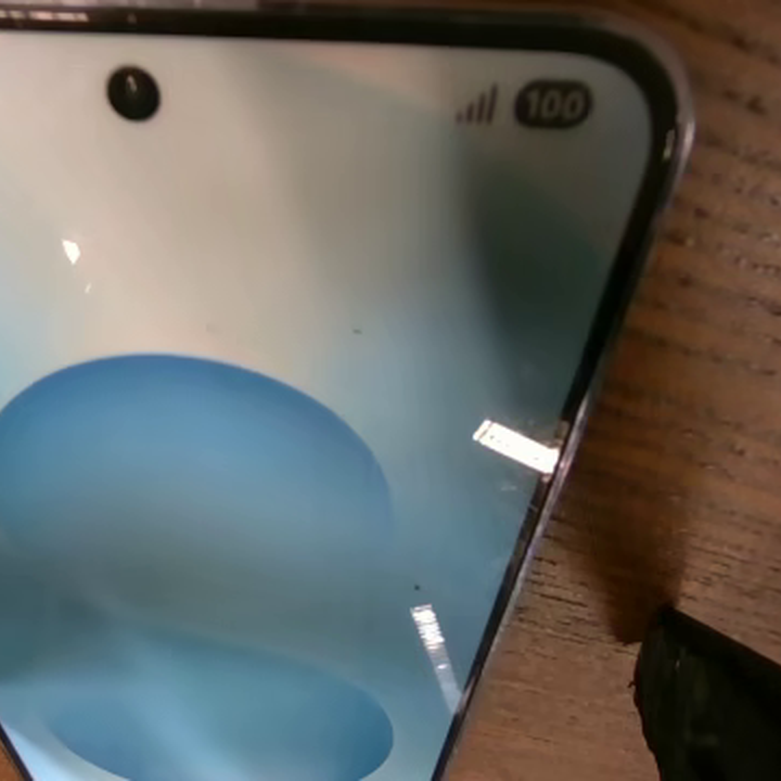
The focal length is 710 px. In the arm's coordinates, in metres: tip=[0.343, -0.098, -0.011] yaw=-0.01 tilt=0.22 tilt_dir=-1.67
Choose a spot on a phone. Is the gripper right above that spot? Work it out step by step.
Phone: at (176, 270)
Going straight down, the gripper lands at: (304, 641)
Error right in the image ≈ -0.012 m
Error up in the image ≈ 0.057 m
Image right, in the arm's axes = (cos(yaw), sin(yaw)) = (cos(-0.01), sin(-0.01)) = (1.000, -0.010)
Image up, in the arm's axes = (-sin(yaw), cos(yaw)) = (0.010, 1.000)
Move = error right · image right + error up · image up = -0.012 · (1.000, -0.010) + 0.057 · (0.010, 1.000) = (-0.011, 0.057) m
Goal = tip + move = (0.343, -0.098) + (-0.011, 0.057) = (0.332, -0.041) m
Distance to move = √((-0.011)² + 0.057²) = 0.058 m
Lined up (within 0.02 m)? 0.058 ≥ 0.02, so no
